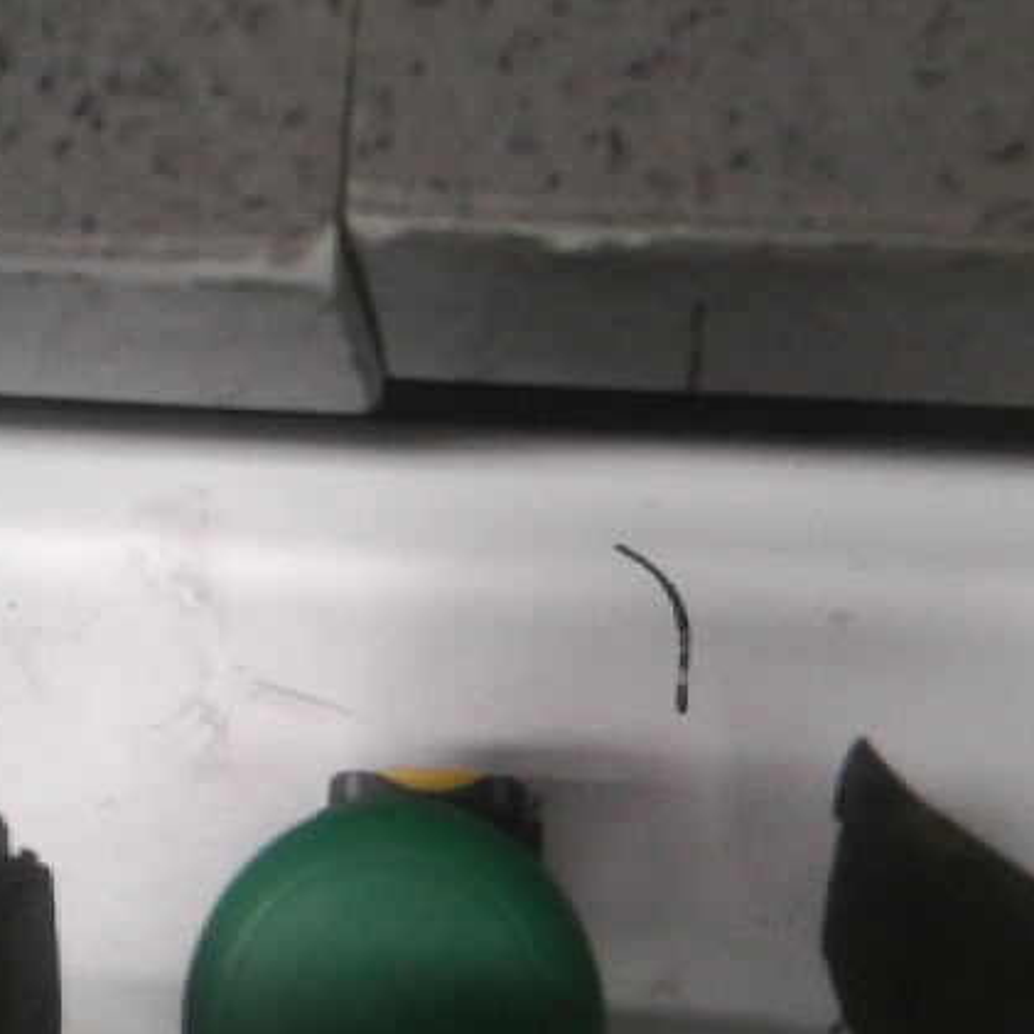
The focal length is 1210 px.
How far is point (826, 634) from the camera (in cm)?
18.4
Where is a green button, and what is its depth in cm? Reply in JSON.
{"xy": [396, 1018], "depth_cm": 10.7}
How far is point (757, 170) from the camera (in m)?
0.099
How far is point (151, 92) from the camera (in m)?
0.103
